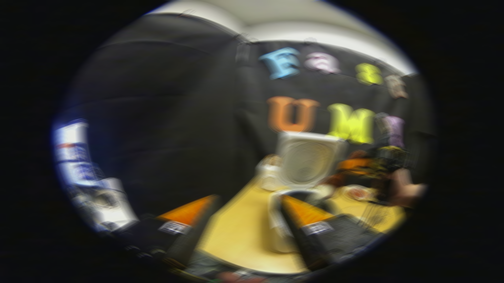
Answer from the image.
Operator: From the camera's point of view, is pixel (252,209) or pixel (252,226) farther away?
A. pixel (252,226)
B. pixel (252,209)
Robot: B
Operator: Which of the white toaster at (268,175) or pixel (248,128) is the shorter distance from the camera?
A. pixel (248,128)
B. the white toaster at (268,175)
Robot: B
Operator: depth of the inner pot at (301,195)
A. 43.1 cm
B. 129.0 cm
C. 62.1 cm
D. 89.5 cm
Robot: A
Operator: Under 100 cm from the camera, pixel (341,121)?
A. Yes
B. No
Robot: A
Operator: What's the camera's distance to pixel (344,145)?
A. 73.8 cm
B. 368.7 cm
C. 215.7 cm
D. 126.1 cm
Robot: A
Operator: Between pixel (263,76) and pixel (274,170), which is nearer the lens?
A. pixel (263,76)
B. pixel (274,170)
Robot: B
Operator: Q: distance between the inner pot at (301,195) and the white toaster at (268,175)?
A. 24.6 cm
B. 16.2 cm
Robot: A
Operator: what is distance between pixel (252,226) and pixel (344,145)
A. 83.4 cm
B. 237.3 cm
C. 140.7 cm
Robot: A
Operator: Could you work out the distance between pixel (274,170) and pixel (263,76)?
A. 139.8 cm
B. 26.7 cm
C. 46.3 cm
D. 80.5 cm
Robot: D
